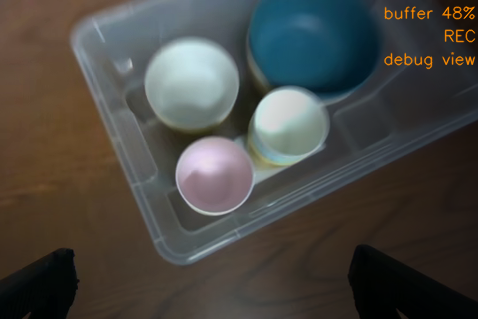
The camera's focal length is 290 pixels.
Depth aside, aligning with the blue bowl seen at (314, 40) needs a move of 16.0 cm right and 4.5 cm up.
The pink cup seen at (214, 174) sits 20.6 cm from the gripper's fingertips.
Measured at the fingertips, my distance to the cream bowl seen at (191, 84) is 35.4 cm.
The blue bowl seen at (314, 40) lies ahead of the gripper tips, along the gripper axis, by 39.1 cm.
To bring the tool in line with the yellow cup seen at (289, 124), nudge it right.
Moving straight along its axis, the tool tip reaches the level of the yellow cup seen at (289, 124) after 25.7 cm.
